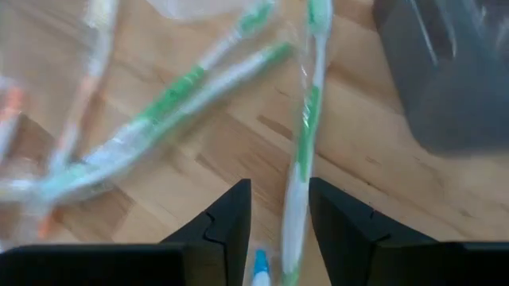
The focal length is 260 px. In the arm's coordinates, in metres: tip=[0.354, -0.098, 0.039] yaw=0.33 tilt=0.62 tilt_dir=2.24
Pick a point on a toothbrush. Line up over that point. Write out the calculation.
Toothbrush: at (60, 187)
Spot straight below the gripper: (295, 189)
Error right in the image ≈ -0.143 m
Error up in the image ≈ 0.001 m
Image right, in the arm's axes = (cos(yaw), sin(yaw)) = (cos(0.33), sin(0.33)) = (0.946, 0.324)
Image up, in the arm's axes = (-sin(yaw), cos(yaw)) = (-0.324, 0.946)
Move = error right × image right + error up × image up = -0.143 × (0.946, 0.324) + 0.001 × (-0.324, 0.946) = (-0.136, -0.045) m
New position = tip + move = (0.354, -0.098) + (-0.136, -0.045) = (0.218, -0.143) m
Distance to move = √((-0.136)² + (-0.045)²) = 0.143 m
Lined up to begin with (within 0.02 m)? 0.143 ≥ 0.02, so no
